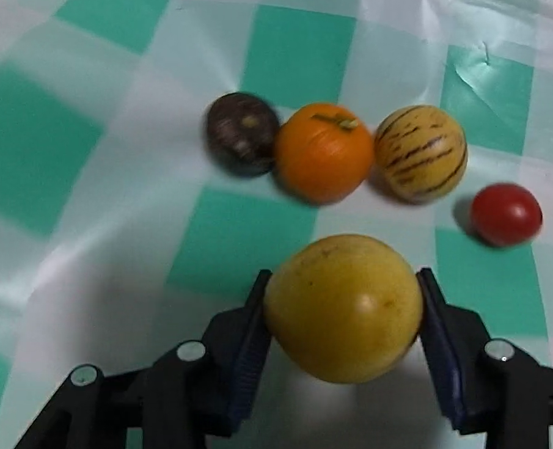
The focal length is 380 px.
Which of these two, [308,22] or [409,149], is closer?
[409,149]

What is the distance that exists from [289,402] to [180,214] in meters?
0.09

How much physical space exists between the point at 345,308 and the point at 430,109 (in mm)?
111

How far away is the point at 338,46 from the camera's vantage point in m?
0.18

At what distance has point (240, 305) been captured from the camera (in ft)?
0.48

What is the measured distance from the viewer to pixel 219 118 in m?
0.16

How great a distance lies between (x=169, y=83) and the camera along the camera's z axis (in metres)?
0.17

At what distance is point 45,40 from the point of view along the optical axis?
0.13 metres

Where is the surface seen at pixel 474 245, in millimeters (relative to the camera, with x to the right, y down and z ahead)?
(94, 12, 163)

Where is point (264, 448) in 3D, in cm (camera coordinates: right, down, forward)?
(-0.7, 7.7, 11.3)

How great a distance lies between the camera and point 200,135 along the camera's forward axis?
18.0 centimetres

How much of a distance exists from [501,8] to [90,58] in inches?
8.70

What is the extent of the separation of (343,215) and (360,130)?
0.04 meters

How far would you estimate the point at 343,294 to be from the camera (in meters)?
0.09

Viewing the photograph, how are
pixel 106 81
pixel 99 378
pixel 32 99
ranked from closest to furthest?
1. pixel 99 378
2. pixel 32 99
3. pixel 106 81

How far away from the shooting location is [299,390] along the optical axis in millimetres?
126

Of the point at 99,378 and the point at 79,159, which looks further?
the point at 79,159

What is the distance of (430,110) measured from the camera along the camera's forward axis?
0.15 metres

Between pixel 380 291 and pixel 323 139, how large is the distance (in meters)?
0.08

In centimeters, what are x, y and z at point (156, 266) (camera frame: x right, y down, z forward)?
(-5.1, 1.8, 15.3)

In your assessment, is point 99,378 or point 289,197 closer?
point 99,378

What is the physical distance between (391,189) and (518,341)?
0.10 meters

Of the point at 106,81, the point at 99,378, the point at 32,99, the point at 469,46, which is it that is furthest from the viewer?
the point at 469,46
